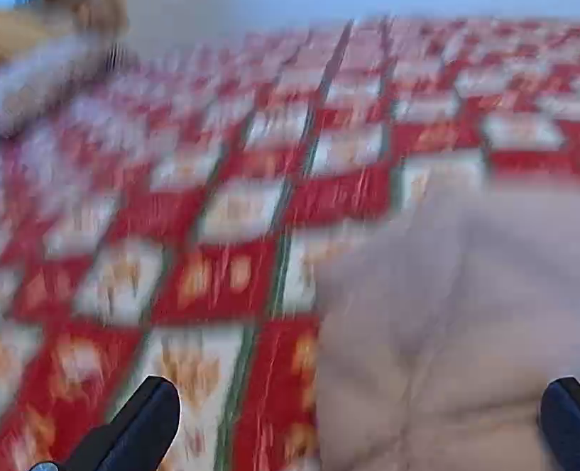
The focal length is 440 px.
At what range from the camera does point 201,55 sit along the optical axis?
1133 millimetres

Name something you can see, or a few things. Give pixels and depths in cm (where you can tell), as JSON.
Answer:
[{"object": "grey pillow", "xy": [35, 84], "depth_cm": 98.4}, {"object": "pale pinkish-beige padded garment", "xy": [567, 333]}, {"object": "red patterned bedspread", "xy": [184, 233], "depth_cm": 40.0}]

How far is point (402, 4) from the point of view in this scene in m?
1.769

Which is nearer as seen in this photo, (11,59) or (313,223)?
(313,223)

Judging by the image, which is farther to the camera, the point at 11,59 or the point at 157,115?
the point at 11,59

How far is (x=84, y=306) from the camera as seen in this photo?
1.111ft

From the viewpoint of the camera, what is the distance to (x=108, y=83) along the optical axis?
3.809 ft

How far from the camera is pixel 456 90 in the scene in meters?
0.557

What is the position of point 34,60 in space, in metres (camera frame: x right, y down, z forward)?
(-0.768, -0.508, 1.053)

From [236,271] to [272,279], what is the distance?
35 millimetres

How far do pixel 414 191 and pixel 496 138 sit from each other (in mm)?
133

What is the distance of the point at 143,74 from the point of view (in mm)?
1117

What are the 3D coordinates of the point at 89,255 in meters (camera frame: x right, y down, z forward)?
(-0.199, 0.018, 0.399)

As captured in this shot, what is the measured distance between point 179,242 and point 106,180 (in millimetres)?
223

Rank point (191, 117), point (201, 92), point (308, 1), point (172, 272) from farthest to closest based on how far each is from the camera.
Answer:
point (308, 1), point (201, 92), point (191, 117), point (172, 272)

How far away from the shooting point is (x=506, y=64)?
64.4cm

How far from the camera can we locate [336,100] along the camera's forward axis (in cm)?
59.7

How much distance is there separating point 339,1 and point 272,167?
1.692m
